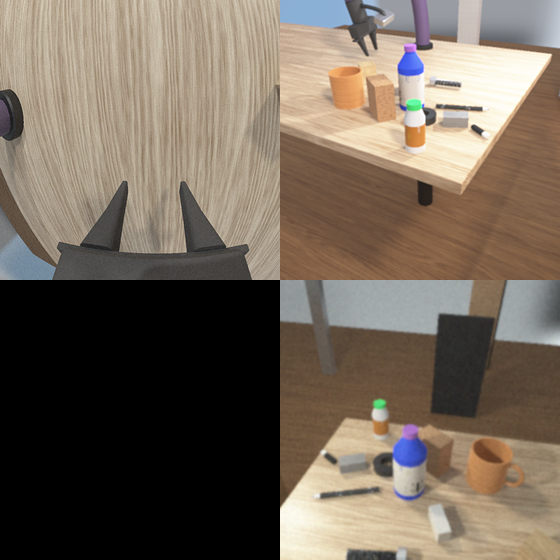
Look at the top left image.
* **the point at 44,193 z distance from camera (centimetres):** 28.4
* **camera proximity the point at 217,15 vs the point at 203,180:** point at 217,15
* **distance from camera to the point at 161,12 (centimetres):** 12.9
